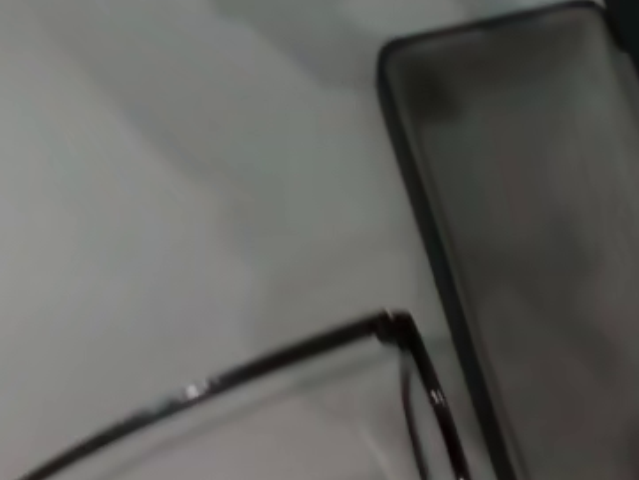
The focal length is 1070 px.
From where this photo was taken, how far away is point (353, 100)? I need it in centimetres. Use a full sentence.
The range from the camera to point (353, 100) is 29.5 cm.
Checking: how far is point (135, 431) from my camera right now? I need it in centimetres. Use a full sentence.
The distance between the lens and point (135, 431) is 26.2 cm.
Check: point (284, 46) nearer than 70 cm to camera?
Yep
